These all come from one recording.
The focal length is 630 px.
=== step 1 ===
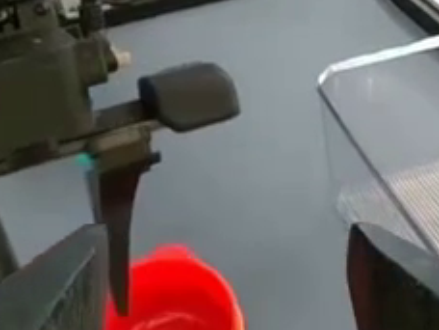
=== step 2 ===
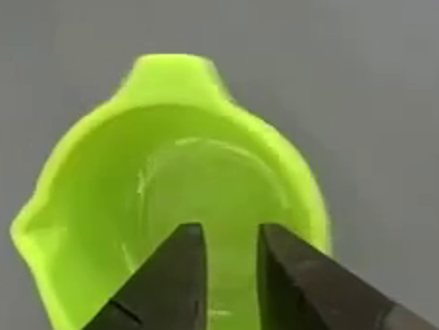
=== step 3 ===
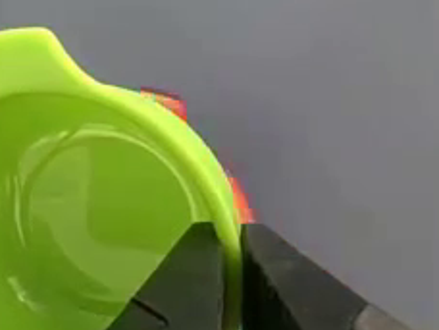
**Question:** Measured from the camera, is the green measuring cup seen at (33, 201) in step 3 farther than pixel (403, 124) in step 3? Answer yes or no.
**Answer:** no

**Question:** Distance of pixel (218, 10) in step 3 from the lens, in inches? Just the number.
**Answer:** 8.6

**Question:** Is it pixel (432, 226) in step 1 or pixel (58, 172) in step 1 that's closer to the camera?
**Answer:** pixel (432, 226) in step 1

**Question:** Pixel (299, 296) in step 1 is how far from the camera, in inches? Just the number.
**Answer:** 15.3

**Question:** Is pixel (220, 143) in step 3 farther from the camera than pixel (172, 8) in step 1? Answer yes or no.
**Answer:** no

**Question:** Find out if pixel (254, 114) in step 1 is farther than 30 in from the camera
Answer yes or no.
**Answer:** no

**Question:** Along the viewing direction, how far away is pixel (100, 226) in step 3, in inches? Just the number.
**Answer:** 5.2

